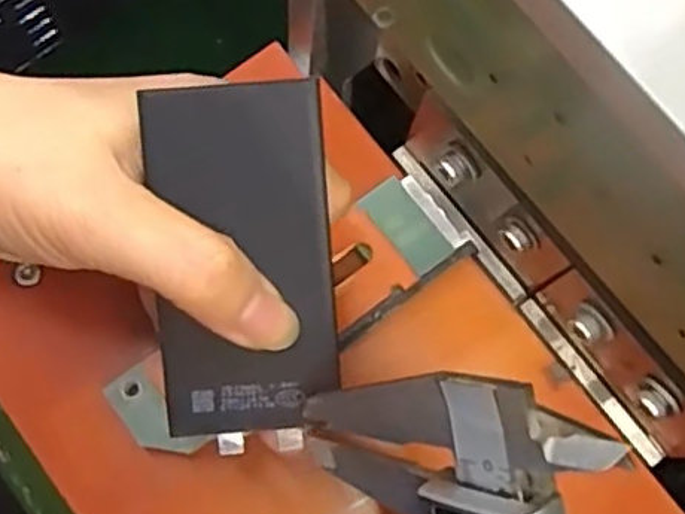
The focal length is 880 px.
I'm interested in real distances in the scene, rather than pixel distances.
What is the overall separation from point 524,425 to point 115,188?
0.105 m

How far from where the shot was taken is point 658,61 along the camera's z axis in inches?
5.62

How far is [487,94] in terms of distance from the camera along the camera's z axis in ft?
0.655

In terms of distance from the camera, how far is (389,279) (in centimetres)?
25.9

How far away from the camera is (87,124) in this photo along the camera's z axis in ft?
0.682

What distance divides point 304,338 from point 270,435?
0.027m

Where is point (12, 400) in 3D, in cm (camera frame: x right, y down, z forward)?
(-9.8, 4.2, 25.9)

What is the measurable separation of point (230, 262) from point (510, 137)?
0.071 m

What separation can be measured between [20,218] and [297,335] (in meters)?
0.071

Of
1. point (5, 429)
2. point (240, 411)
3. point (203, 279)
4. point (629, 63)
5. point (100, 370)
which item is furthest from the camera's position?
point (5, 429)

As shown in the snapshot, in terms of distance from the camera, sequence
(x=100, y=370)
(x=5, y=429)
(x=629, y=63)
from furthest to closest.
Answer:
(x=5, y=429)
(x=100, y=370)
(x=629, y=63)

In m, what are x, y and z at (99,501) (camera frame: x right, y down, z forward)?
(-0.069, 0.069, 0.249)

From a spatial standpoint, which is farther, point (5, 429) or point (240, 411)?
point (5, 429)

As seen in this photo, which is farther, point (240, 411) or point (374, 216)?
point (374, 216)

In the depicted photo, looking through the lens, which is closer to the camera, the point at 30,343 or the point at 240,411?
the point at 240,411

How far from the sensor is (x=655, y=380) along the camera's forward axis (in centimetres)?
23.4

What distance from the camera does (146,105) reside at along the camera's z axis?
0.208 metres

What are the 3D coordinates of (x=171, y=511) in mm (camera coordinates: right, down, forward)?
(-49, 73, 253)

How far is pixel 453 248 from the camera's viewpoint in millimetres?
265

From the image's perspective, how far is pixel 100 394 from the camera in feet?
0.831

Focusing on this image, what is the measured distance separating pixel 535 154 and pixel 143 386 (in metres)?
0.129

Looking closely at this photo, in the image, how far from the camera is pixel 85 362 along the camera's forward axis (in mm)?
257

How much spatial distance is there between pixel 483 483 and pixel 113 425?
0.388ft
